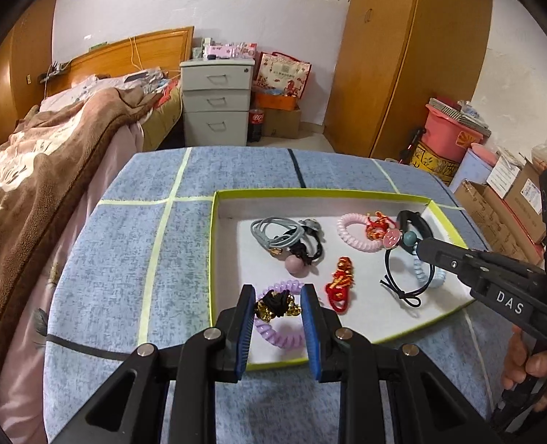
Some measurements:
1. The yellow-green tray @ (212, 245) from point (319, 179), distance?
18.2 cm
2. Compute the norm of the vector from the pink coil @ (353, 231) to point (274, 54).
150.9 cm
3. Determine whether the yellow-green tray @ (212, 245) or the pink coil @ (353, 231) is closer to the camera.
the yellow-green tray
